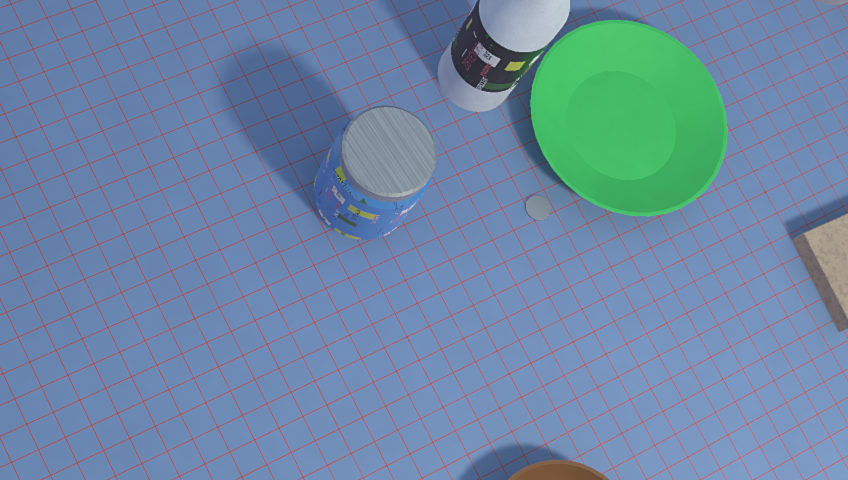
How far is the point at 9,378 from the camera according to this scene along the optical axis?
101.8cm

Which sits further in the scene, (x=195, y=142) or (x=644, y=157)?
(x=644, y=157)

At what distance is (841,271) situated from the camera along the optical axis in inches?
46.39

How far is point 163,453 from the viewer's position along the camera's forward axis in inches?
40.51

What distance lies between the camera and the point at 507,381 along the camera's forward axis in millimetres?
1106

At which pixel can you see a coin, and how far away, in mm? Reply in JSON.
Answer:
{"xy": [537, 207], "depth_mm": 1151}

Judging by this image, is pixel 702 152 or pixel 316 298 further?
pixel 702 152

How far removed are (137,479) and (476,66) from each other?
1.250ft

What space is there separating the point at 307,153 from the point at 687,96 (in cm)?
31.4

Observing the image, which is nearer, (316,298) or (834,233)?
(316,298)

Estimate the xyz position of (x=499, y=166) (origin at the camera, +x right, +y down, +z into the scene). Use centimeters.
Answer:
(5.8, -5.7, 115.5)

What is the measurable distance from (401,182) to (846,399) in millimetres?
411

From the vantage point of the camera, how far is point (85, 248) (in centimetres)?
105.7

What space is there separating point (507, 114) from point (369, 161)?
0.187m

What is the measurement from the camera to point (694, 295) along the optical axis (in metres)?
1.165

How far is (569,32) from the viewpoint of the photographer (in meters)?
1.178

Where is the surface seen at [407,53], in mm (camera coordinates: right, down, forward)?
(-13, -145, 1164)

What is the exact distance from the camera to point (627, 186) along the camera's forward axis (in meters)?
1.169
